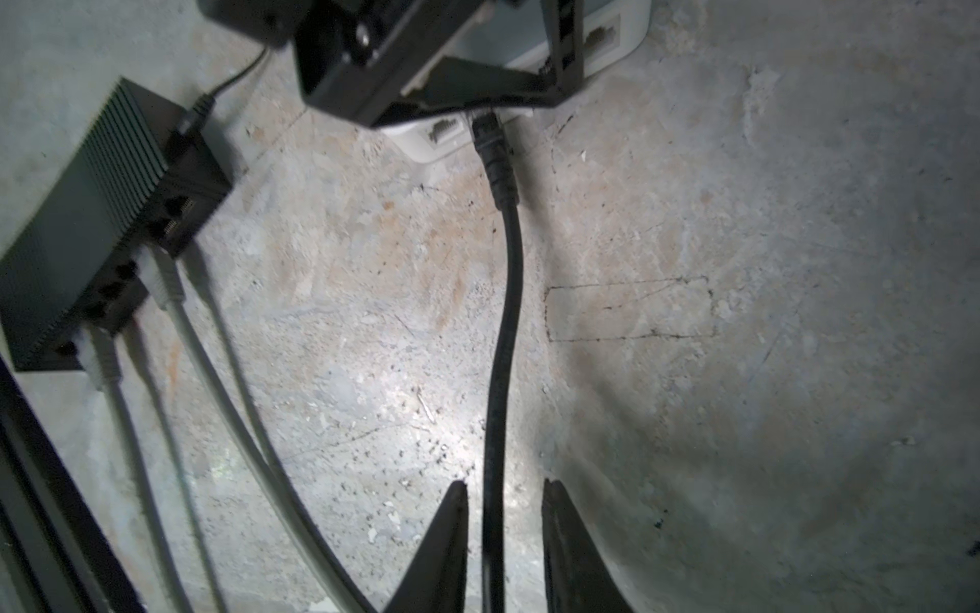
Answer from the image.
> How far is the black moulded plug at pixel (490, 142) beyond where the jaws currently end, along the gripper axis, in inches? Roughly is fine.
3 in.
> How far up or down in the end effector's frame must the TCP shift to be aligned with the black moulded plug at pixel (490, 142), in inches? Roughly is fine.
3 in up.
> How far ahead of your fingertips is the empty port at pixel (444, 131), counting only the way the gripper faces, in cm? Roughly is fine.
9 cm.
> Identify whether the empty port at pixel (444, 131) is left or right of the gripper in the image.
Left.
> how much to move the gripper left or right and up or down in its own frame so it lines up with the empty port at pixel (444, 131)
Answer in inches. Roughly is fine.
1 in left, 3 in up.
